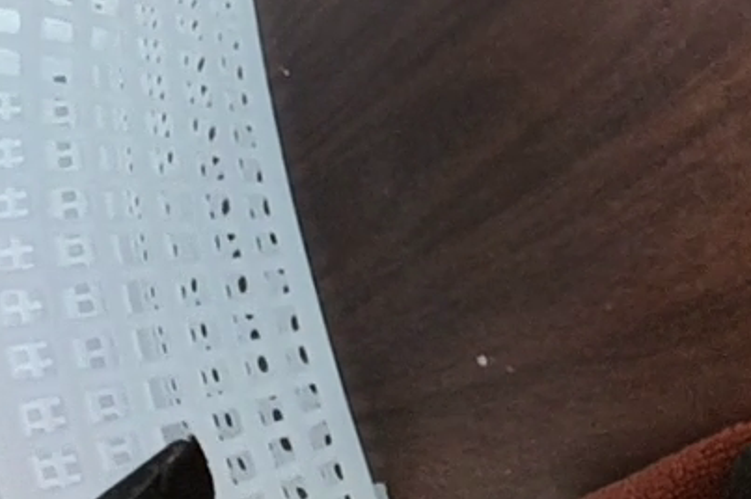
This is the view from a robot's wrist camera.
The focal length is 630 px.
Input: If the camera pans right, does the white perforated basket at column 125, row 302 leave the frame later or earlier than whatever is at the centre right now? Return JSON.
Output: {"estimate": "earlier"}
Input: A person stands in front of the camera, facing it. Which of their hands, left or right, is nearer to the white perforated basket at column 125, row 302? Return JSON.
Output: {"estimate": "right"}
